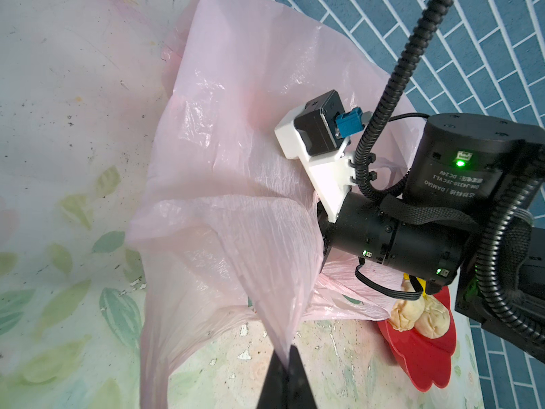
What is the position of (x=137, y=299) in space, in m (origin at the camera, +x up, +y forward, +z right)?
(-0.080, 0.206, -0.119)

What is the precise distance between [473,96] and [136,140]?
79.1 centimetres

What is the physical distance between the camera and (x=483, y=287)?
0.452 feet

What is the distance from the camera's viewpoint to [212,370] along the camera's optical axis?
21.7 cm

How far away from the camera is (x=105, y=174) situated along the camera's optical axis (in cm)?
22.5

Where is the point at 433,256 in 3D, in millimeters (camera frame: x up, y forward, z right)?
(-39, 171, 127)

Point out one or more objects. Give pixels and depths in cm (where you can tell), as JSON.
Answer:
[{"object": "red dish", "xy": [422, 365], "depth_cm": 35.6}, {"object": "pale-pink plastic bag", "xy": [230, 169]}]

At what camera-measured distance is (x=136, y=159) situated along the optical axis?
244 mm

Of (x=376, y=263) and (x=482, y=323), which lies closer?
(x=482, y=323)

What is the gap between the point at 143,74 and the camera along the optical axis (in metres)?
0.279

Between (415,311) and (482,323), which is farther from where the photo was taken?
(415,311)

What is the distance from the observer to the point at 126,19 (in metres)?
0.290

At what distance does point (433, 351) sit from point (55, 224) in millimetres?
560

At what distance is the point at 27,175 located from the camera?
0.196 metres

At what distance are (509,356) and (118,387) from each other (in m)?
0.905

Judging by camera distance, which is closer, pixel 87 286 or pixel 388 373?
pixel 87 286

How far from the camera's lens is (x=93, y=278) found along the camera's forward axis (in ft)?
0.639

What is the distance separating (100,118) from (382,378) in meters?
0.497
